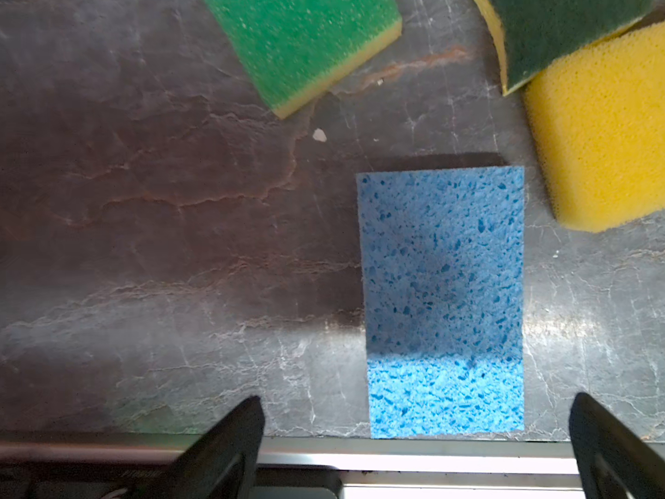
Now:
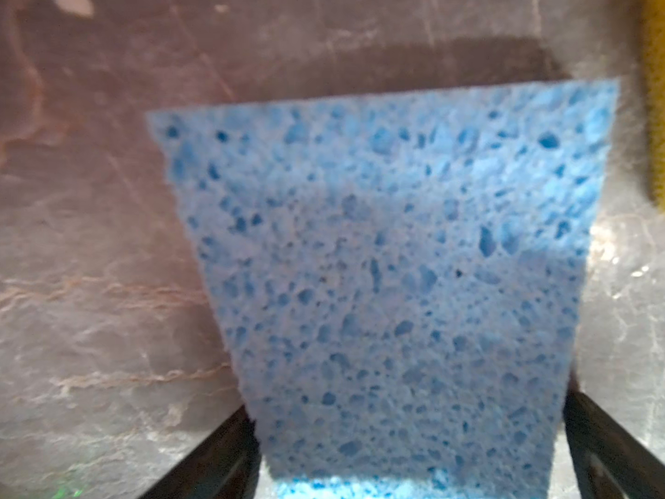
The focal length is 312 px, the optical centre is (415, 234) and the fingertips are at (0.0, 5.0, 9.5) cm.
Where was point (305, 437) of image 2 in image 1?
[391, 337]
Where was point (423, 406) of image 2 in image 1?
[453, 316]
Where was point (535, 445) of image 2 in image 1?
[511, 343]
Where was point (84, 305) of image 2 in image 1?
[275, 271]
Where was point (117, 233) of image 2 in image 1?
[305, 231]
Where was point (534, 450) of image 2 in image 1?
[511, 347]
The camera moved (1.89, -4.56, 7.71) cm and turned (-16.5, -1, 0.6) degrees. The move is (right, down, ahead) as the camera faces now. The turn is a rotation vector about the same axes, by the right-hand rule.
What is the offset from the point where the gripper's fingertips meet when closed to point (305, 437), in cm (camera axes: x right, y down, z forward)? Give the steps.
Same point in image 1: (391, 337)
Lens distortion: small
Without the rotation = (391, 337) rotated by (16.5, 1, -0.6) degrees = (398, 244)
Disparity in y = 244 - 437 = -193 px
Pixels from centre = 244 - 234 = 10 px
Depth = (focal length · move down - pixels from centre · move ahead) / disparity = (312 · (-4.56) - 10 · 7.71) / (-193) = (-1422.72 - 77.1) / (-193) = -1499.82 / (-193) = 7.8 cm
Right of the camera ≈ -2.8 cm
Down from the camera ≈ 4.7 cm
Offset = (right, down, depth) - fingertips = (-2.8, 4.7, 7.8) - (0.0, 5.0, 9.5) = (-2.8, -0.3, -1.7) cm
Is that point where the fingertips would close? maybe
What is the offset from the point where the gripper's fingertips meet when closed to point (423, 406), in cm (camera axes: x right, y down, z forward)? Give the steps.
Same point in image 1: (453, 316)
Lens distortion: small
Without the rotation = (453, 316) rotated by (16.5, 1, -0.6) degrees = (458, 224)
Disparity in y = 224 - 406 = -182 px
Pixels from centre = 224 - 234 = -10 px
Depth = (focal length · move down - pixels from centre · move ahead) / disparity = (312 · (-4.56) - (-10) · 7.71) / (-182) = (-1422.72 - (-77.1)) / (-182) = -1345.62 / (-182) = 7.4 cm
Right of the camera ≈ 0.2 cm
Down from the camera ≈ 3.8 cm
Offset = (right, down, depth) - fingertips = (0.2, 3.8, 7.4) - (0.0, 5.0, 9.5) = (0.2, -1.2, -2.1) cm
Is that point where the fingertips would close? no
